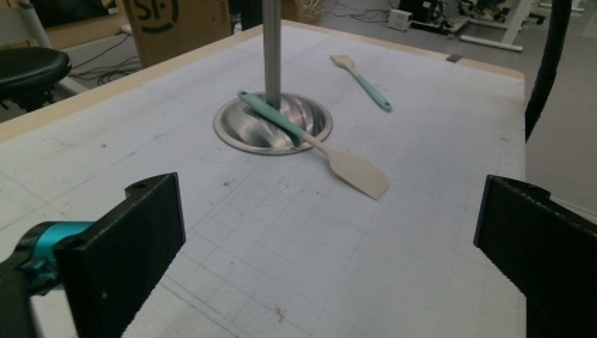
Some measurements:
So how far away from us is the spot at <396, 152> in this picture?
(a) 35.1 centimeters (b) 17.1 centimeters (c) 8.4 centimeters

a

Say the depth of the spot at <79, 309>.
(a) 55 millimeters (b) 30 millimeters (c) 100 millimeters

a

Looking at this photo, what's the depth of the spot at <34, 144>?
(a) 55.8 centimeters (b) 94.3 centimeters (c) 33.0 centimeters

c

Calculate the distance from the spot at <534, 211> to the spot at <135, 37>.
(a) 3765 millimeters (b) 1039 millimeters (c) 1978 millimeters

c

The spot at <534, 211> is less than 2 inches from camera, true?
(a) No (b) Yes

a

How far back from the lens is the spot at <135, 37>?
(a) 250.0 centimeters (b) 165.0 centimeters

b

